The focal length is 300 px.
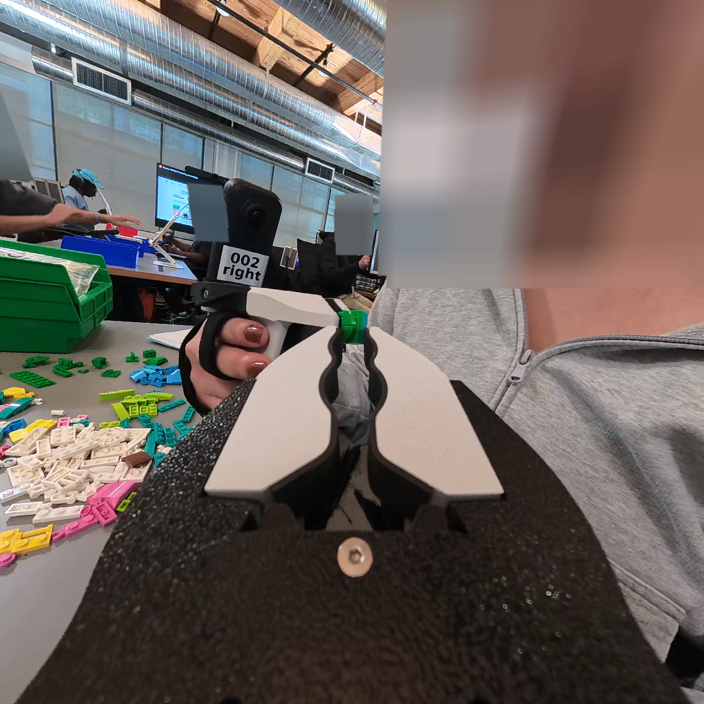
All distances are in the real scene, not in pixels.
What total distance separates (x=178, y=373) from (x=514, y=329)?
427mm

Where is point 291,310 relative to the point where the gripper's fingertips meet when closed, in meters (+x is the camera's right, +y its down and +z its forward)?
(-0.031, -0.012, 0.005)

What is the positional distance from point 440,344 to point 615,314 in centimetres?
13.1

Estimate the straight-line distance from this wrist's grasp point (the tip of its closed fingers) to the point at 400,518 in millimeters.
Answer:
173

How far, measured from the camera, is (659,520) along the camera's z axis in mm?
165

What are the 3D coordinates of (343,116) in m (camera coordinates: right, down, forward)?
(-0.125, -3.566, 4.477)

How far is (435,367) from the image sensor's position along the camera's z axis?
0.330ft

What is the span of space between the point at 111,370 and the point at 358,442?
348 mm

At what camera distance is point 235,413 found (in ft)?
0.270

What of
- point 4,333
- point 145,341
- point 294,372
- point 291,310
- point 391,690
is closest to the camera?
point 391,690

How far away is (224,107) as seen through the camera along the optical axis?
14.272 feet

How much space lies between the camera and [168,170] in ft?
15.421

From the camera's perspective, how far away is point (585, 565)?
0.052 meters

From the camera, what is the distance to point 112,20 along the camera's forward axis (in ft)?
10.067

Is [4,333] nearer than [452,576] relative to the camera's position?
No

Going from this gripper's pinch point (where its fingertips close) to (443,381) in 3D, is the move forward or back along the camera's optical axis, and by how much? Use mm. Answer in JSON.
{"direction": "back", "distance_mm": 49}

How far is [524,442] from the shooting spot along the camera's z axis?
0.245 ft

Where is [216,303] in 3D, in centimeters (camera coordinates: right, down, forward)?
(-8.3, -2.9, 18.0)

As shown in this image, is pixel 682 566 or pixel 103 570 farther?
pixel 682 566

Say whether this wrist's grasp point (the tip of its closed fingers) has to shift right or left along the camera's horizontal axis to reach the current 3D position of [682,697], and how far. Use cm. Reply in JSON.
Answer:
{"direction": "right", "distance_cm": 4.4}

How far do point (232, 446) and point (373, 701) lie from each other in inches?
2.06

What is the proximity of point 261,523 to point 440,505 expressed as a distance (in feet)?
0.121

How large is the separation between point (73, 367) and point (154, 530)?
0.475 meters

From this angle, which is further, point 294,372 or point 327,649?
point 294,372

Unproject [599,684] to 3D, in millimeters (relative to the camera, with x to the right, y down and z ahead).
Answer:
(32, 42, 38)

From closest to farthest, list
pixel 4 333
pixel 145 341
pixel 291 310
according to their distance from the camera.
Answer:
pixel 291 310 < pixel 4 333 < pixel 145 341

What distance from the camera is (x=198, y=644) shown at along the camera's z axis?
4.0cm
